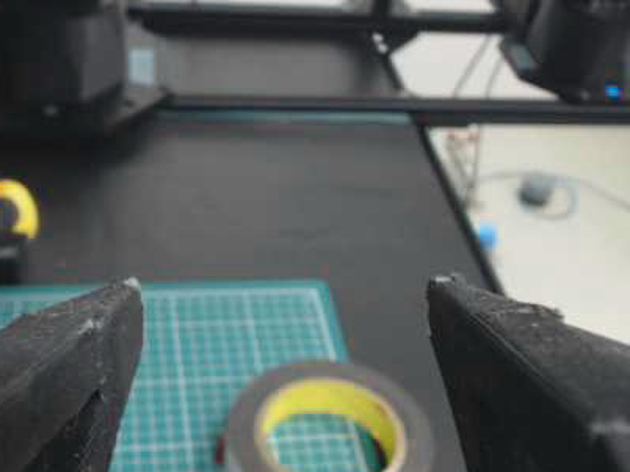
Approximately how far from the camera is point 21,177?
0.75 metres

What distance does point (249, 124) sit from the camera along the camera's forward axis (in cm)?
85.6

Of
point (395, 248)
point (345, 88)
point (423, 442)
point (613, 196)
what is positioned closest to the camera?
point (423, 442)

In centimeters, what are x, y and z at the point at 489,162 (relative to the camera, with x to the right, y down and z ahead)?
(40.3, -17.1, 235.1)

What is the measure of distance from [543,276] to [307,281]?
1409 mm

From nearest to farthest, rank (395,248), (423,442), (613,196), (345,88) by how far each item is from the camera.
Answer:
(423,442) < (395,248) < (345,88) < (613,196)

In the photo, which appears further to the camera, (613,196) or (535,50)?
(613,196)

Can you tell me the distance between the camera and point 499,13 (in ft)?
3.49

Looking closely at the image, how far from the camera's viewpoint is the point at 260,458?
545 mm

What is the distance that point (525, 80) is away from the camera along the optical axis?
0.97 meters

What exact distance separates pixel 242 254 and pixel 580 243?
1.55 metres

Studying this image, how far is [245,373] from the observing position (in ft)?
2.06

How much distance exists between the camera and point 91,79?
2.628ft

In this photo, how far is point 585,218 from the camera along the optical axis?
2227 millimetres

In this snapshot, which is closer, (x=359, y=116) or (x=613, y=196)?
(x=359, y=116)

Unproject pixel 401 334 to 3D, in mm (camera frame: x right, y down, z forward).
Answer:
(58, 67, 681)

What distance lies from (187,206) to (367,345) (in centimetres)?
18.4

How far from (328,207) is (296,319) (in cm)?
13.2

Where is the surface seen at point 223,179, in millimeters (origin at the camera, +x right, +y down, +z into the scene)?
(-73, -44, 788)

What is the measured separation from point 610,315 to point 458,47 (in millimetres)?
768

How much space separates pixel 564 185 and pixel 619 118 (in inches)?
54.88

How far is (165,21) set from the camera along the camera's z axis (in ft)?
3.18

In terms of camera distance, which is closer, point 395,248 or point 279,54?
point 395,248
